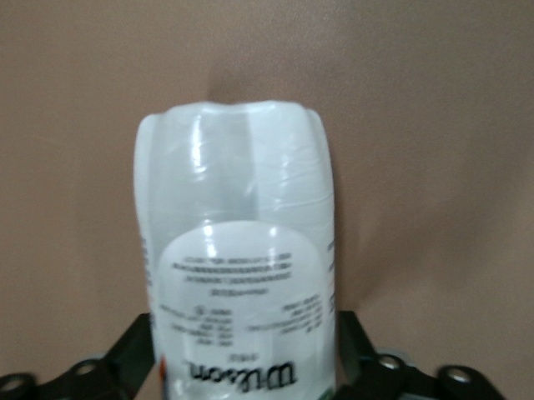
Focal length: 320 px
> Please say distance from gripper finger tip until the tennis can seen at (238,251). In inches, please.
It's 2.7 in.
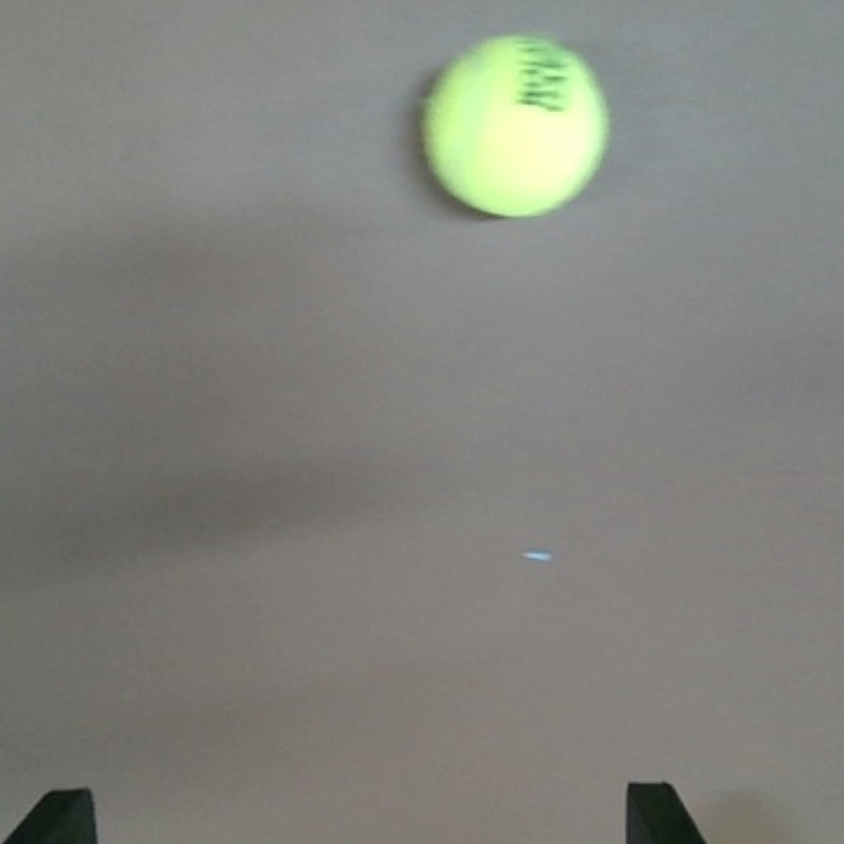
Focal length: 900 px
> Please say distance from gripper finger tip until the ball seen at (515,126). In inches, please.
It's 10.0 in.
